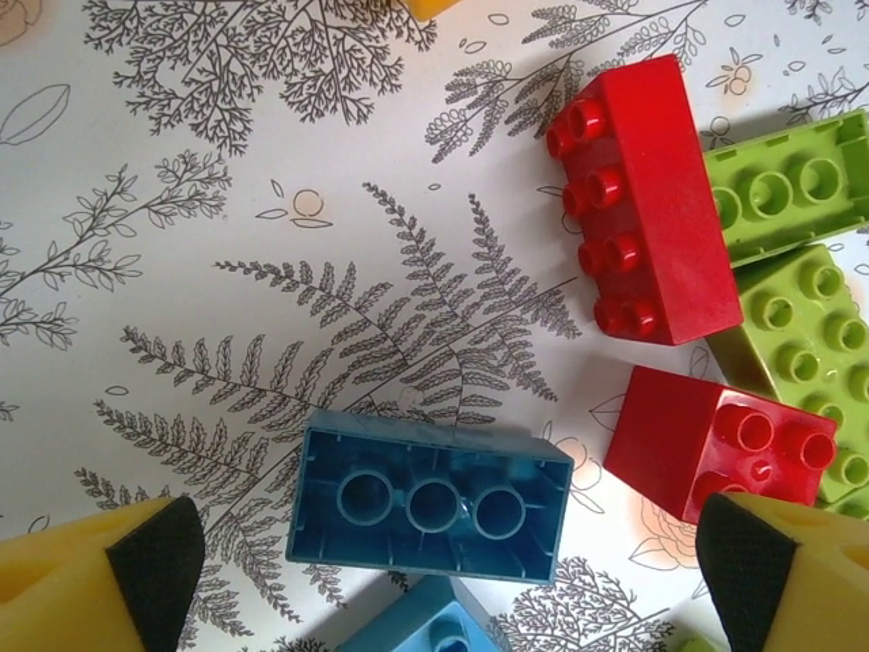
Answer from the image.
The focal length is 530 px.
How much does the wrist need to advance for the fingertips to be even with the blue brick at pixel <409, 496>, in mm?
24 mm
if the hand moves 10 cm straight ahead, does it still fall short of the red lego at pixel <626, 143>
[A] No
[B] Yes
A
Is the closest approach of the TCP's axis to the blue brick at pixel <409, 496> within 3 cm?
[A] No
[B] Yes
B
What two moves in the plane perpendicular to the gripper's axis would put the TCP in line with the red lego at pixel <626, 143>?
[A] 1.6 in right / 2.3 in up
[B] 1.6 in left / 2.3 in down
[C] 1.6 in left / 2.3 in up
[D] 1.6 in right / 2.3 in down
A
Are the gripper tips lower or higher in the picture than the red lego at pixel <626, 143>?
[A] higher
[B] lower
B
